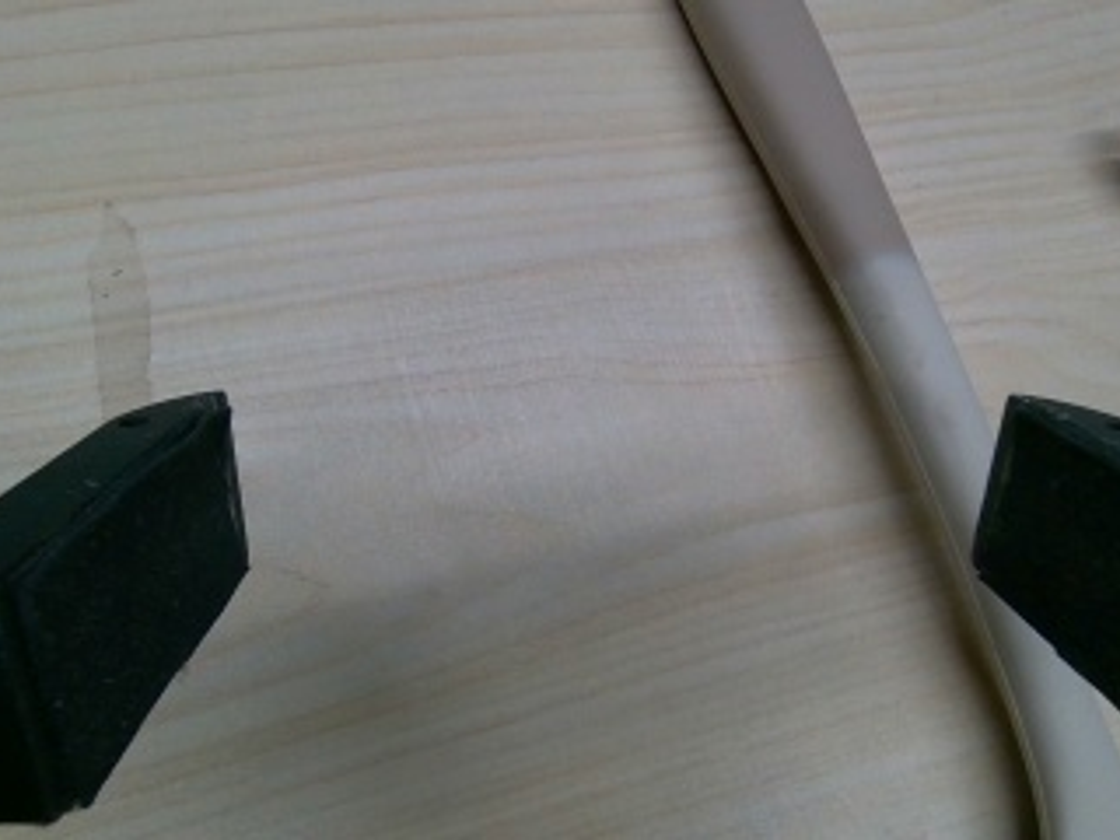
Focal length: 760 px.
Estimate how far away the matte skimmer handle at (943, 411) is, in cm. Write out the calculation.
True size ≈ 1.6 cm
Edge pixels: (893, 434), (979, 396)
Size in the image = √((979 − 893)² + (434 − 396)²) = 94 px
Distance from the camera = focal length × true size ÷ size in the image = 760 × 1.6 ÷ 94 = 12.9 cm
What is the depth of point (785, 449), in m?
0.143
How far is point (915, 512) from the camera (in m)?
0.141
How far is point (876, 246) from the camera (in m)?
0.141
